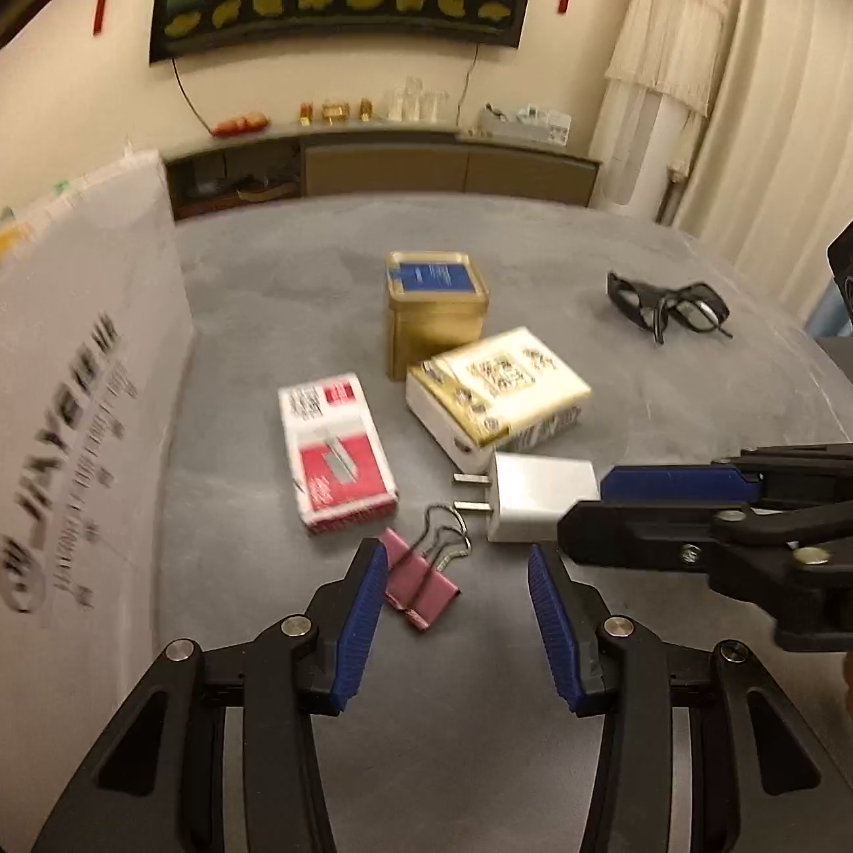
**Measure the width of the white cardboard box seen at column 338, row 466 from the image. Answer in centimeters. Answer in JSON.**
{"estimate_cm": 3.7}

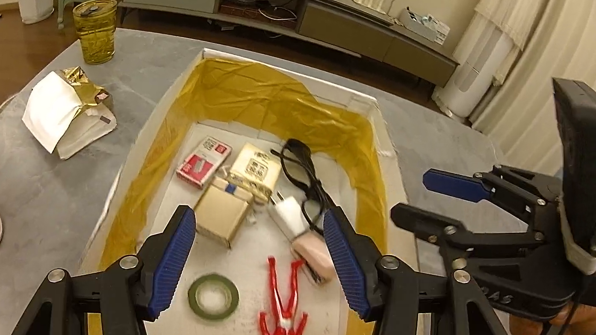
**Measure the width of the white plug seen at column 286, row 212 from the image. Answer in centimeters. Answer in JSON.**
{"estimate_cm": 3.3}

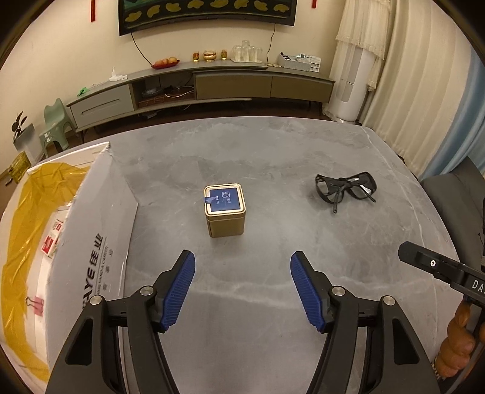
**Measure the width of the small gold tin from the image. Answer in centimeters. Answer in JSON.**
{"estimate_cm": 4.6}

